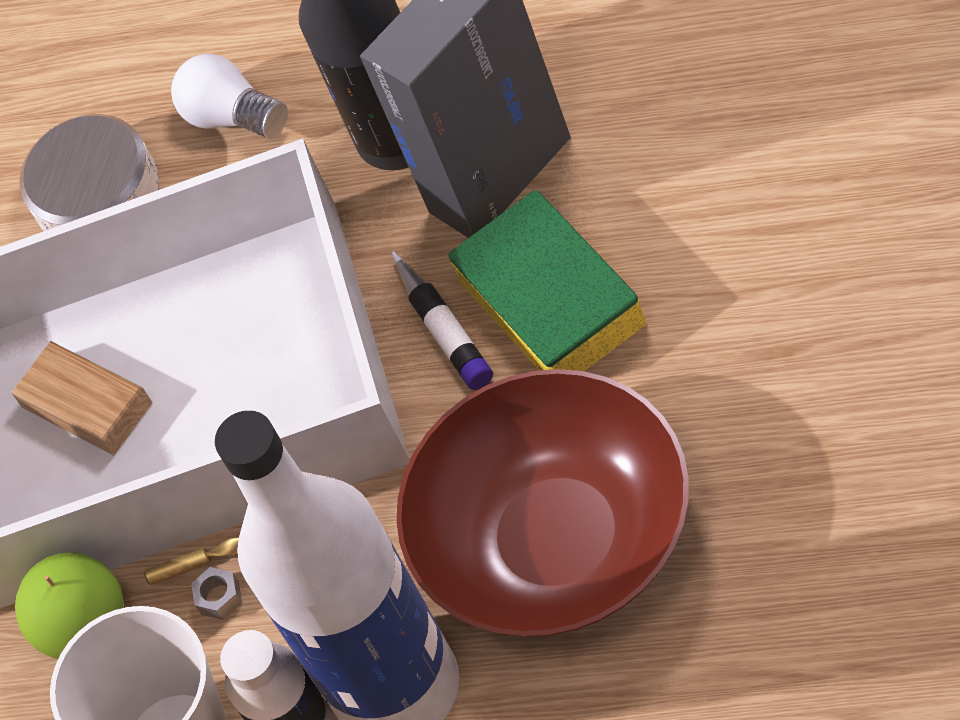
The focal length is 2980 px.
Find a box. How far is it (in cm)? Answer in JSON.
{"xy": [467, 104], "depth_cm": 176.4}
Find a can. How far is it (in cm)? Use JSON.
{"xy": [85, 169], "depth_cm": 190.5}
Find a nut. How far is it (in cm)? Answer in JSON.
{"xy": [212, 582], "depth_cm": 176.5}
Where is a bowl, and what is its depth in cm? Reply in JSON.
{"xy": [542, 502], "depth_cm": 174.5}
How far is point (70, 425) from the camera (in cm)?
182.7
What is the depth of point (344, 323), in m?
1.840
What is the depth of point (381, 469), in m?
1.780
